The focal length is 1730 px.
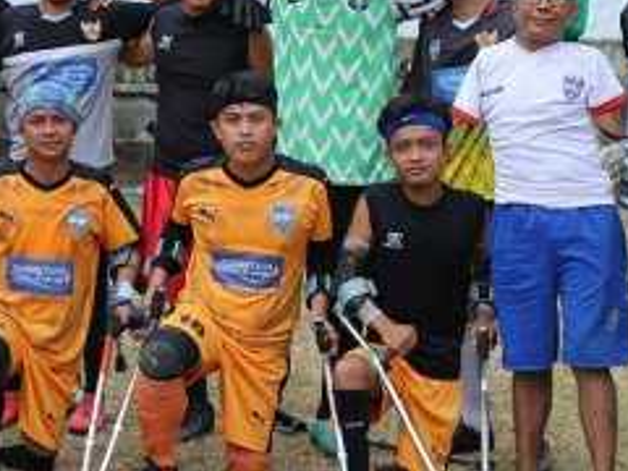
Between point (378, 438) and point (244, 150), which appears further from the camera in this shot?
point (378, 438)

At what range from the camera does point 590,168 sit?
6.26 metres

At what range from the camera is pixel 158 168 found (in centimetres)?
727

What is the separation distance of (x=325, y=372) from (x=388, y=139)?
3.03 ft

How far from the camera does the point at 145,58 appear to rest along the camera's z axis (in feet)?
24.4

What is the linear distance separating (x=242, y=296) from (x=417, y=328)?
0.70 m

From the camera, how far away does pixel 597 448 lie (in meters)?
6.26

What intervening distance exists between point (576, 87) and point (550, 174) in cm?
32

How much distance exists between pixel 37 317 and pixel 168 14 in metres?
1.44

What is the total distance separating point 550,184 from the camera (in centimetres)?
624

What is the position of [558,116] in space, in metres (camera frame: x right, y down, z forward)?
(0.86, -0.42, 6.23)

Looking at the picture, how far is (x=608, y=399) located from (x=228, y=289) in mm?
1469

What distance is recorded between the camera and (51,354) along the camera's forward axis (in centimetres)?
657

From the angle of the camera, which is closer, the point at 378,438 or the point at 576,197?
the point at 576,197

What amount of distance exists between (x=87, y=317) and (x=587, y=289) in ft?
6.35

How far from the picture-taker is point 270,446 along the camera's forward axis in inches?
278

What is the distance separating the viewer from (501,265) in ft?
20.8

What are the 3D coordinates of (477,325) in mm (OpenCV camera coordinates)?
(588, 328, 6342)

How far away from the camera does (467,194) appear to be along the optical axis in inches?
264

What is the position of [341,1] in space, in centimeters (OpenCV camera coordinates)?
(10, -92, 688)
